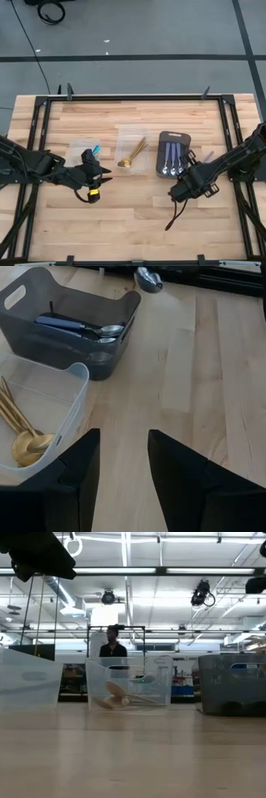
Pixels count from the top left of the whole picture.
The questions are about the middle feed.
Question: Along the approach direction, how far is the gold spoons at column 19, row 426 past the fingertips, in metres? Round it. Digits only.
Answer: 0.16

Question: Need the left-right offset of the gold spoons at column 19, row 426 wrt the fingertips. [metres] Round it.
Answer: left by 0.12

